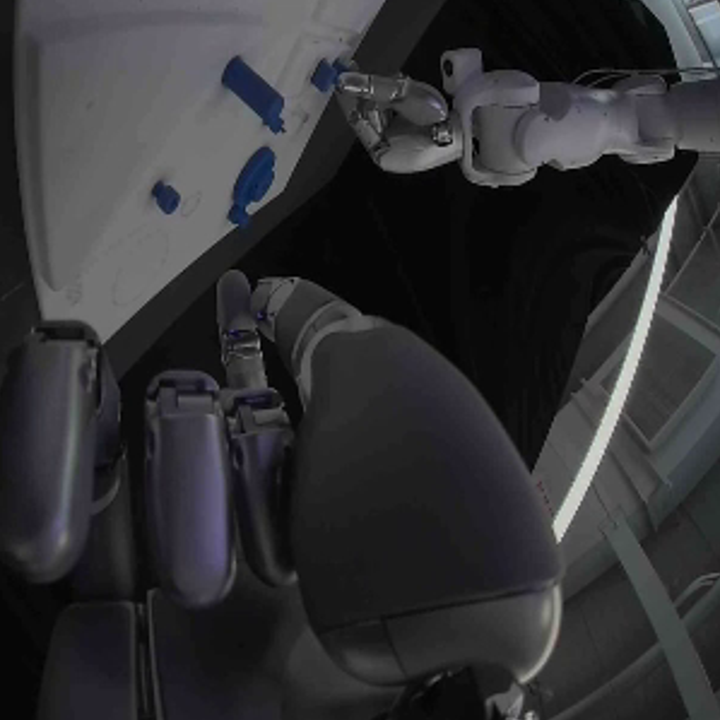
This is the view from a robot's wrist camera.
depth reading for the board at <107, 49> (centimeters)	7.3
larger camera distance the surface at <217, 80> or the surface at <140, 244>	surface at <140, 244>
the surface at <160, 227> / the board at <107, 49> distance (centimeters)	15.3
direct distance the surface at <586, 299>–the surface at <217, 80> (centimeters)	142.6
